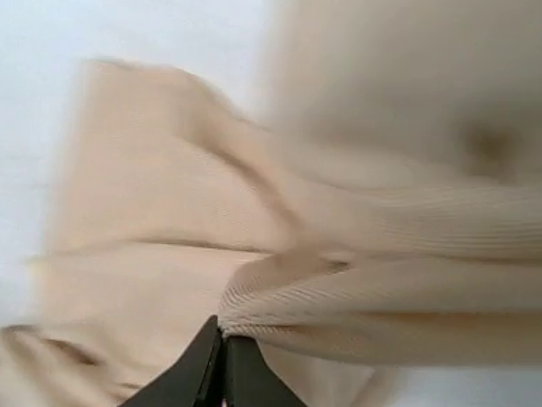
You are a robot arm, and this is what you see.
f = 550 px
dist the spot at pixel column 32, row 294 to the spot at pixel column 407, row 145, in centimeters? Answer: around 26.7 centimeters
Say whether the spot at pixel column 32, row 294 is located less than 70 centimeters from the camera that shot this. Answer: yep
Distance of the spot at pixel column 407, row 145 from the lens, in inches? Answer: around 8.3 inches
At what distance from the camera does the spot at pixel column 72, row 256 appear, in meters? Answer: around 0.316 meters
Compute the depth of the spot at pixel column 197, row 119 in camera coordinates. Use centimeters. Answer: around 25.5 centimeters
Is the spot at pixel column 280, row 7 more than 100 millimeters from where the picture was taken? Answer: yep
